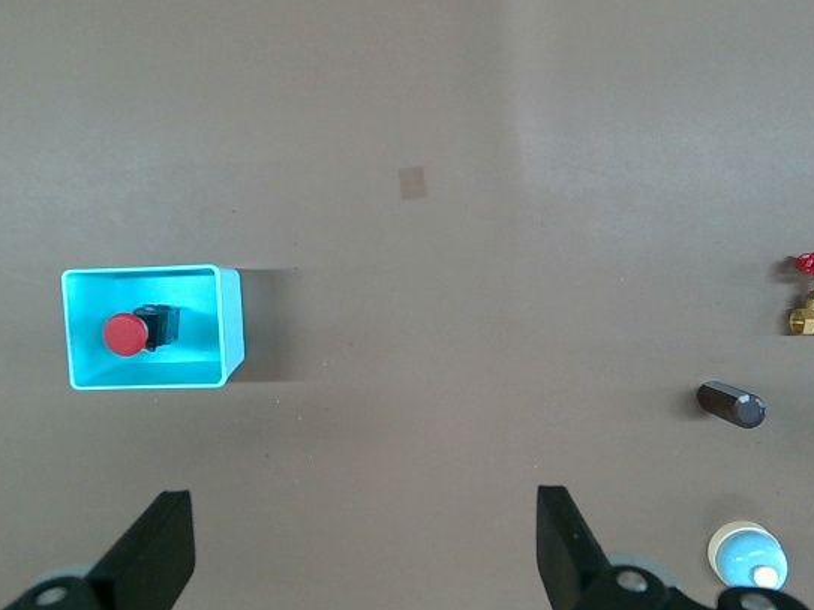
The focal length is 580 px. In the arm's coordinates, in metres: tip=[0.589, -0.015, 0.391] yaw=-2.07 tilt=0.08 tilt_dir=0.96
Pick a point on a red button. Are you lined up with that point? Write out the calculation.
Red button: pixel (125, 331)
Spot straight below the gripper: (427, 313)
Offset right in the image ≈ -0.260 m
Offset up in the image ≈ -0.004 m
Image right, in the arm's axes = (cos(yaw), sin(yaw)) = (cos(-2.07), sin(-2.07)) = (-0.479, -0.878)
Image up, in the arm's axes = (-sin(yaw), cos(yaw)) = (0.878, -0.479)
Move = offset right * image right + offset up * image up = -0.260 * (-0.479, -0.878) + (-0.004) * (0.878, -0.479) = (0.121, 0.230) m
New position = tip + move = (0.589, -0.015) + (0.121, 0.230) = (0.710, 0.215) m
Length of the move = sqrt(0.121^2 + 0.230^2) = 0.260 m
Lined up (within 0.02 m)? 0.260 >= 0.02, so no
